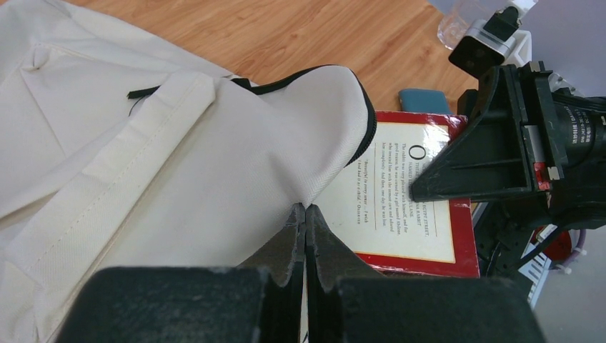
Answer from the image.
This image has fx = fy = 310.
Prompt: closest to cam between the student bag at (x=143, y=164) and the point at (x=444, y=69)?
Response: The student bag at (x=143, y=164)

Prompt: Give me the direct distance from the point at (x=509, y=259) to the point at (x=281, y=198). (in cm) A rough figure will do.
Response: 39 cm

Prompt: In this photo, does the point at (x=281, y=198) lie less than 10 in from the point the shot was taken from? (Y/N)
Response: Y

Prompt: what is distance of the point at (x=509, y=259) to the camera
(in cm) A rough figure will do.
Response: 41 cm

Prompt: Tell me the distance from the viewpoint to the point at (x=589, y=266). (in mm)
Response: 442 mm

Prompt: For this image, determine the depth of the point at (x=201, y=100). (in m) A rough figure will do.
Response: 0.25 m

